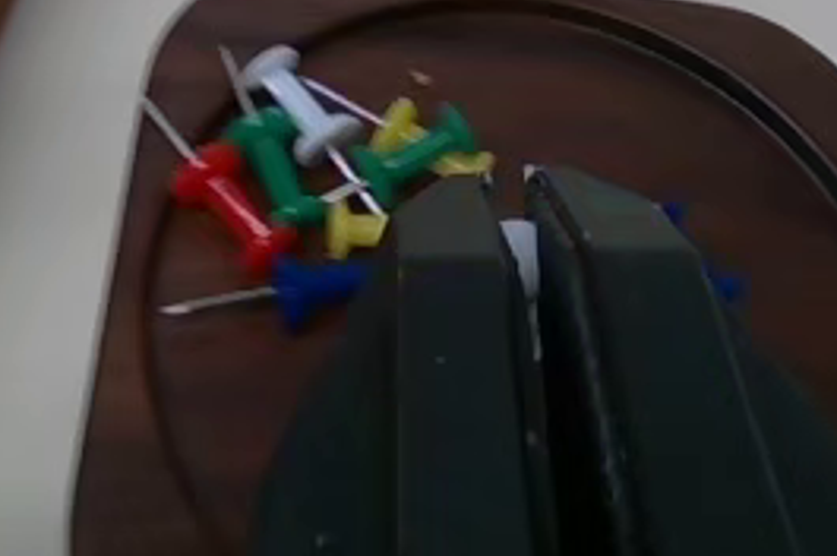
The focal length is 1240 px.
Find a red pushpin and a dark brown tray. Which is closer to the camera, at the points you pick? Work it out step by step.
Red pushpin: pixel (203, 181), depth ≈ 13.2 cm
Dark brown tray: pixel (702, 108), depth ≈ 15.4 cm
Comparison: 13.2 < 15.4
Closer to the camera: red pushpin
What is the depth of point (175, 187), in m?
0.132
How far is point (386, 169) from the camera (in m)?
0.138
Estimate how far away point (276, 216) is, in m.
0.133
